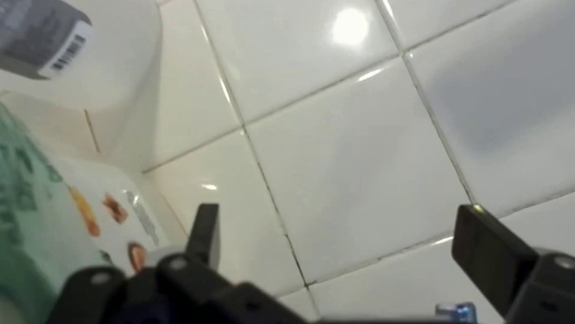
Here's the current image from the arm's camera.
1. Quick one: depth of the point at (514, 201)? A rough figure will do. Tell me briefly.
About 26cm.
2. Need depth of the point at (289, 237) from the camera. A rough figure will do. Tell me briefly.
Approximately 28cm.
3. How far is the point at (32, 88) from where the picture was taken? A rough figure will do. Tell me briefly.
Roughly 25cm.
